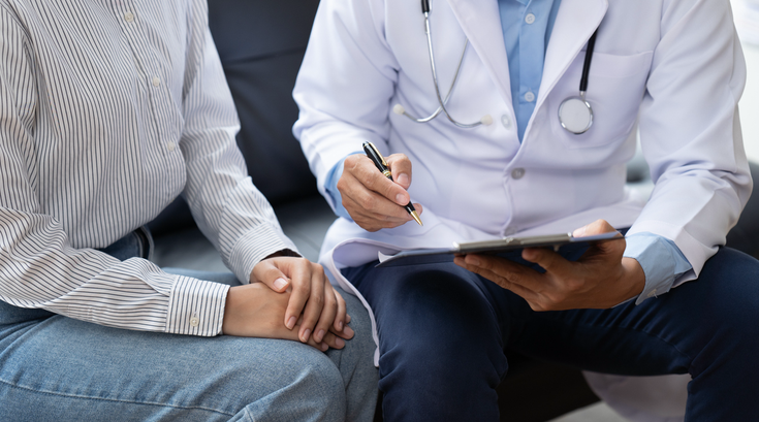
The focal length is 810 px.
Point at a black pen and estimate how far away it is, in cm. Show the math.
Position in the image: (387, 173)
Edge pixels: (366, 142), (422, 225)
Size in pixels = √((422 - 366)² + (225 - 142)²) = 100 px
Physical size ≈ 11.5 cm
Depth = focal length × physical size / size in pixels = 810 × 11.5 / 100 = 93.2 cm
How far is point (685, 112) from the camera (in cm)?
97.6
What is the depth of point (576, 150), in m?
1.026
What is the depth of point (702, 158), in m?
0.959
